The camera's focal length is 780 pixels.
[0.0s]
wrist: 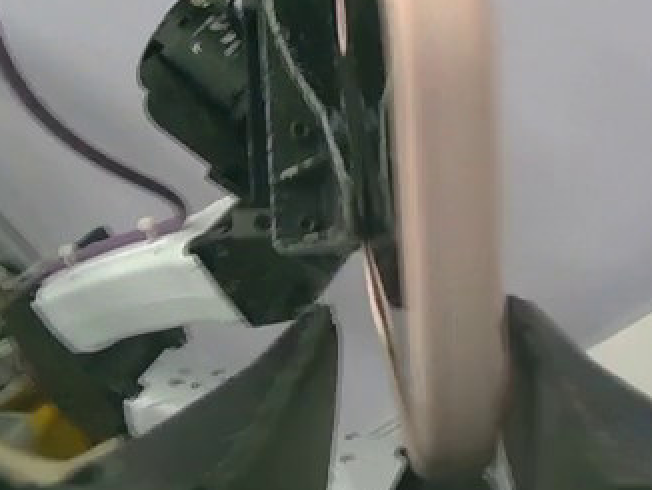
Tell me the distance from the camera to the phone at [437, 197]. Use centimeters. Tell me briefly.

About 9.9 cm from the camera.

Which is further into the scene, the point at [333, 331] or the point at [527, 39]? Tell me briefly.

Looks like the point at [527, 39].

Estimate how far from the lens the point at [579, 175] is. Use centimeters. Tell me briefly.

Roughly 78.0 cm.

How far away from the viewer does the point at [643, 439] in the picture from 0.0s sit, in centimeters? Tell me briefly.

About 7.9 cm.

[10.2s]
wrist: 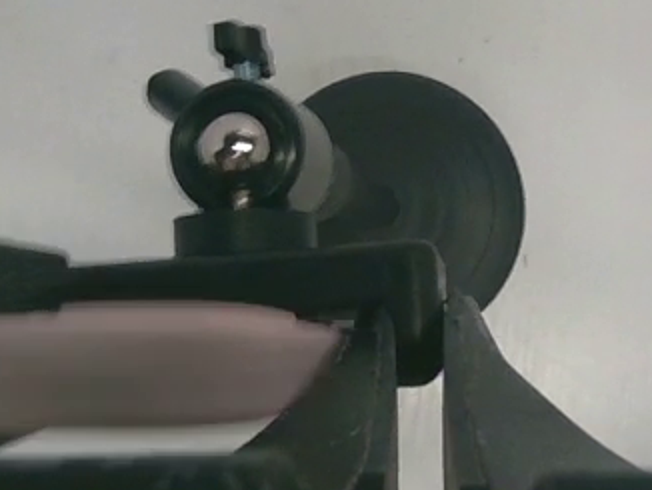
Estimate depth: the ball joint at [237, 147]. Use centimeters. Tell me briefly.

Depth: 16.8 cm.

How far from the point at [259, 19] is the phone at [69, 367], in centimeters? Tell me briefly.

Best guess: 27.4 cm.

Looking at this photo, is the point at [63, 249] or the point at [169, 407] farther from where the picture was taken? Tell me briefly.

The point at [63, 249].

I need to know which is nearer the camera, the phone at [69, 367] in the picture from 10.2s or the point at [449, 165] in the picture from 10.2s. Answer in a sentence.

It's the phone at [69, 367] in the picture from 10.2s.

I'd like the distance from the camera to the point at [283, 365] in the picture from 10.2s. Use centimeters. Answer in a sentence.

The point at [283, 365] in the picture from 10.2s sits about 13.6 cm away.

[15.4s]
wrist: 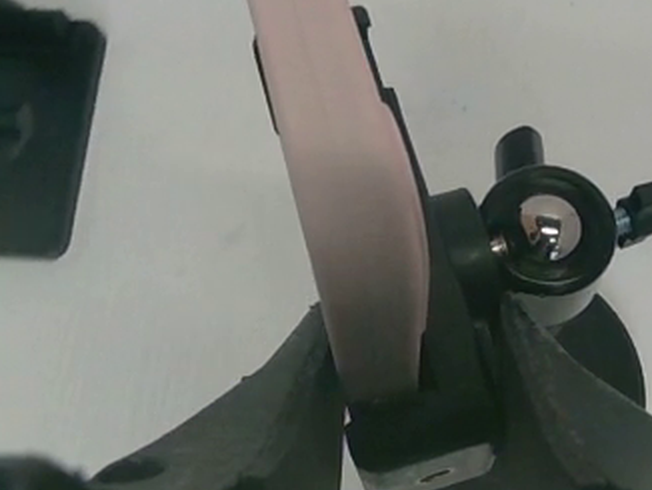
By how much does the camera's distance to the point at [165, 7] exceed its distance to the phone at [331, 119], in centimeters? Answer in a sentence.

That's about 30.0 cm.

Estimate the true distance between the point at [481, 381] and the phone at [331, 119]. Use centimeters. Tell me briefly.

Estimated: 5.0 cm.

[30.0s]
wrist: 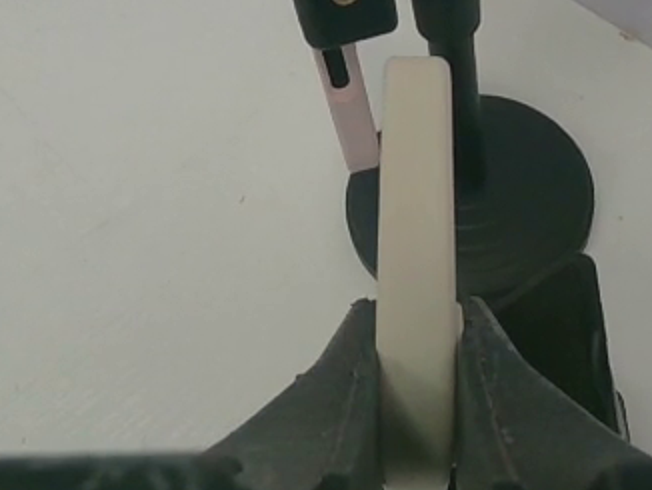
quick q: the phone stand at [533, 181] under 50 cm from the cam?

Yes

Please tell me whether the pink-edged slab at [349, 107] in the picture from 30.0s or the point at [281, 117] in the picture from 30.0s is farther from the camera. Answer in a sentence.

That would be the point at [281, 117] in the picture from 30.0s.

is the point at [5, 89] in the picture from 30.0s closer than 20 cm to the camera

No

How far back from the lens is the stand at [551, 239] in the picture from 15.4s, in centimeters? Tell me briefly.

14.2 cm, roughly.

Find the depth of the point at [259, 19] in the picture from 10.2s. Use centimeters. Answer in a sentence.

I'd estimate 37.4 cm.

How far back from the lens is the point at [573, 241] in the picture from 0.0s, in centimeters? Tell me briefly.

About 80.7 cm from the camera.

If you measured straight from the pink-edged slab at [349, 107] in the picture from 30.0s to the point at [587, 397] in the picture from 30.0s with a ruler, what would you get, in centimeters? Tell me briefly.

Best guess: 10.7 cm.

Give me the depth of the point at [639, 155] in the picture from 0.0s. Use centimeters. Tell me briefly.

Looks like 77.3 cm.

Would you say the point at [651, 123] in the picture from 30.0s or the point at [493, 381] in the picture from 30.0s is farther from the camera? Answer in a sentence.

The point at [651, 123] in the picture from 30.0s lies farther out.

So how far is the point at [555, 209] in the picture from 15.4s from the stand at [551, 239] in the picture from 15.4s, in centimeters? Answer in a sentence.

I'd say 0.6 cm.

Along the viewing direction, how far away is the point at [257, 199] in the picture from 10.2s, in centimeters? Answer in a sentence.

It's about 16.4 cm away.

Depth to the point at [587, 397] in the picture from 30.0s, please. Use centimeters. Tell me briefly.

Somewhere near 18.9 cm.

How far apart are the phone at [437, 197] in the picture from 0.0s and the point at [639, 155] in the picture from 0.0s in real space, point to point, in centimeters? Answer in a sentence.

They're about 74.7 cm apart.

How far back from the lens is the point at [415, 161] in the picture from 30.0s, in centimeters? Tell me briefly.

12.8 cm or so.

